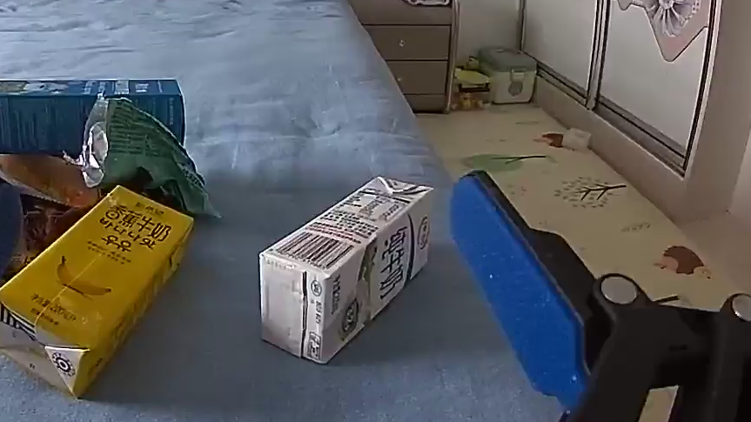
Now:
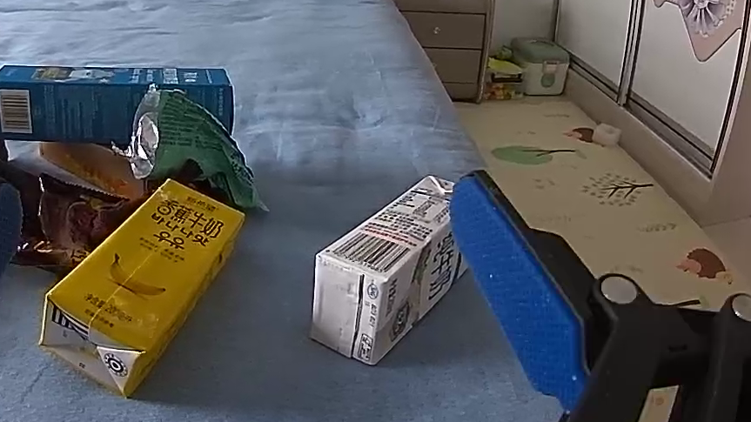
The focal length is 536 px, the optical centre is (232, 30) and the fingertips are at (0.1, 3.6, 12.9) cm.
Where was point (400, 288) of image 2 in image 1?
[346, 285]
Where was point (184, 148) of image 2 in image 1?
[134, 156]
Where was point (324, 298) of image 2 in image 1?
[270, 297]
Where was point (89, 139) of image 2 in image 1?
[44, 150]
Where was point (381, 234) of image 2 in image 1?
[325, 233]
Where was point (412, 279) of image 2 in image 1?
[359, 276]
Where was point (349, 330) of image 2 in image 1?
[297, 328]
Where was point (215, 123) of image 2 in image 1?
[165, 132]
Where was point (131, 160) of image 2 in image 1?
[83, 169]
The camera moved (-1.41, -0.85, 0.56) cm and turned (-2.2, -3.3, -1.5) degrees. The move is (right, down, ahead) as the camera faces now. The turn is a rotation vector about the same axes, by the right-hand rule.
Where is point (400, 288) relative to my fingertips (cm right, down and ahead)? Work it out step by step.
Same point in image 1: (346, 285)
Lens distortion: too large to triangulate
Depth ≈ 20.5 cm
Right of the camera ≈ 7.3 cm
Down from the camera ≈ 11.2 cm
Offset = (right, down, depth) − fingertips = (7.3, 11.2, 20.5) − (0.1, 3.6, 12.9) = (7.2, 7.6, 7.6) cm
Would closing now pinch that exact spot? no
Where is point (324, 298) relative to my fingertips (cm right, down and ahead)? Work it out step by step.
Same point in image 1: (270, 297)
Lens distortion: too large to triangulate
Depth ≈ 21.7 cm
Right of the camera ≈ 4.1 cm
Down from the camera ≈ 12.0 cm
Offset = (right, down, depth) − fingertips = (4.1, 12.0, 21.7) − (0.1, 3.6, 12.9) = (4.0, 8.4, 8.8) cm
Would closing now pinch that exact spot? no
